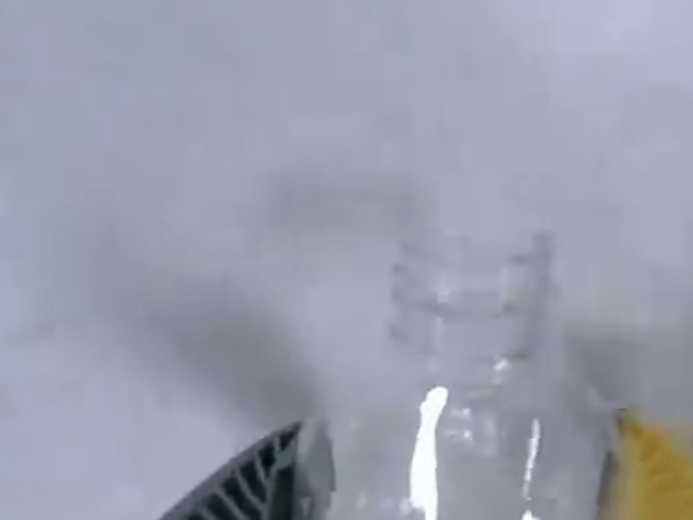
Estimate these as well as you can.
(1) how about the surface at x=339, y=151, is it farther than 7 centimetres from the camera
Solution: yep
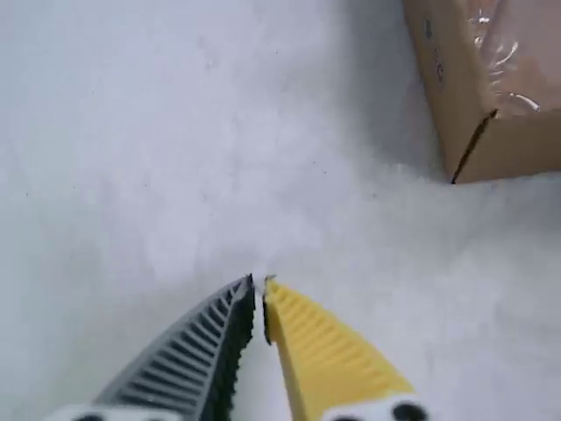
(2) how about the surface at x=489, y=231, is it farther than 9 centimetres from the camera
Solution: yep
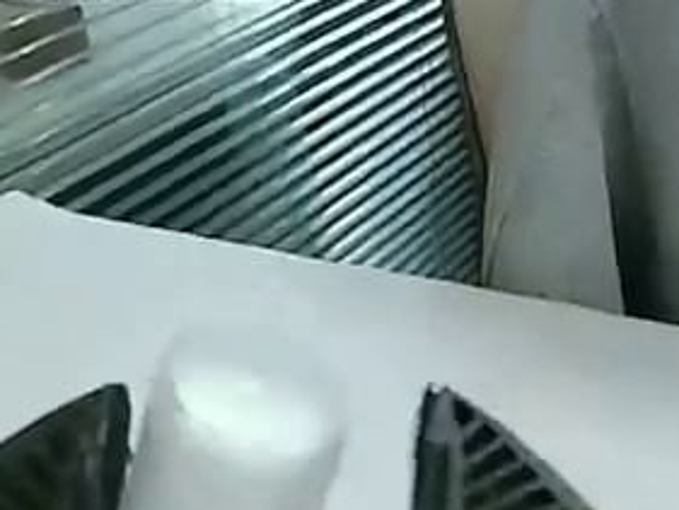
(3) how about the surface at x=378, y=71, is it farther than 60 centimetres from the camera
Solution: yep
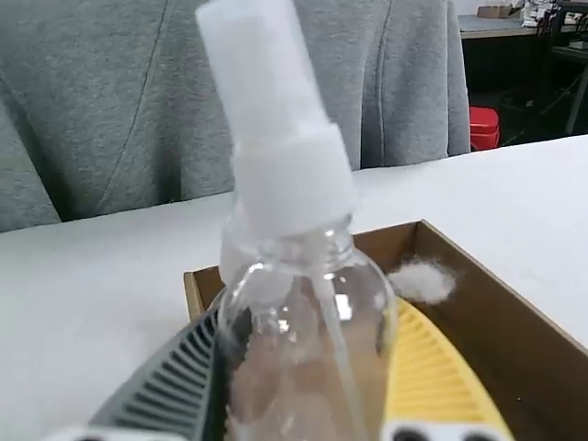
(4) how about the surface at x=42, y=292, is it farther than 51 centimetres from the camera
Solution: nope
